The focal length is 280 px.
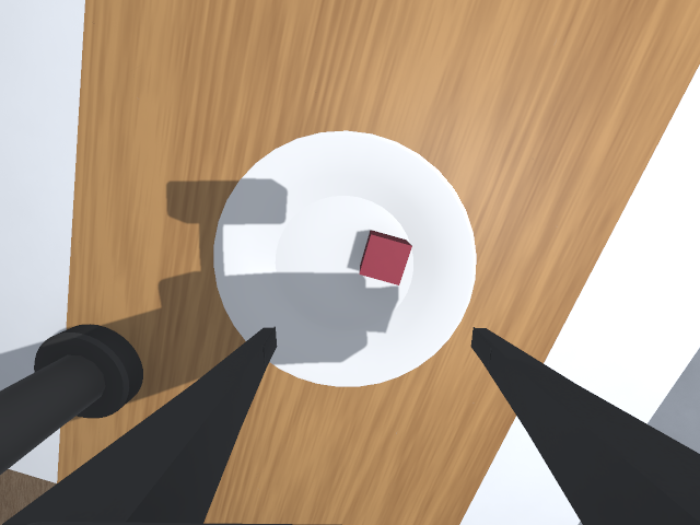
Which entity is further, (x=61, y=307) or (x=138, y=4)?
(x=61, y=307)

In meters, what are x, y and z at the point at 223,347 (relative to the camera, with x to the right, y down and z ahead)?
(-0.119, 0.080, 0.265)

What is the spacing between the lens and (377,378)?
23.9 cm

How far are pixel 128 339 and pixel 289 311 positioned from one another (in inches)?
6.38

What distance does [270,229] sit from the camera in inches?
9.03

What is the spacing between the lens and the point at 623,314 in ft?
0.784

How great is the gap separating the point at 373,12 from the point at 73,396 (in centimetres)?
37.4

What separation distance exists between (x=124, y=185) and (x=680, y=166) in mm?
437

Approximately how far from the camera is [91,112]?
0.734 ft

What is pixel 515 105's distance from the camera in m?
0.207

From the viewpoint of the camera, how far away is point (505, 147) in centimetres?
21.3

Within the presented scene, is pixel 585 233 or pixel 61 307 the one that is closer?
pixel 585 233

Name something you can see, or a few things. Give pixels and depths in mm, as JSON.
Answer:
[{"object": "plate", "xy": [317, 253], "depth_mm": 235}, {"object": "block", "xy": [385, 257], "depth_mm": 202}]

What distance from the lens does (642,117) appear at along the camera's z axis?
0.204 metres

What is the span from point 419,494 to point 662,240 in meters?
0.320

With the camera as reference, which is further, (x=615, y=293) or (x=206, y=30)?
(x=615, y=293)

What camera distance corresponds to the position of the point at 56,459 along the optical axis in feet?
1.016

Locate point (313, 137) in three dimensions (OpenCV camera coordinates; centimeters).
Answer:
(-2.6, -8.8, 19.8)
